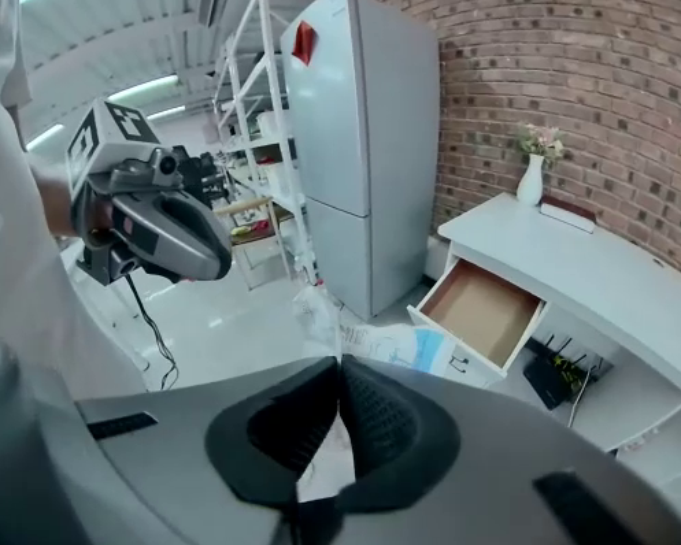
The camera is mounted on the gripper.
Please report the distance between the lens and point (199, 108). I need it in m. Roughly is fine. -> 3.83 m
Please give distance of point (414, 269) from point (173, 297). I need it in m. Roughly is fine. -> 2.11 m
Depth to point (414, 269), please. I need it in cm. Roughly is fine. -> 141 cm
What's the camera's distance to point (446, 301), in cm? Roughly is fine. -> 71 cm
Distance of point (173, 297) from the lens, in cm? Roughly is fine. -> 163 cm
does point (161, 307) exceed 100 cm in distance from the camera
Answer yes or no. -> yes
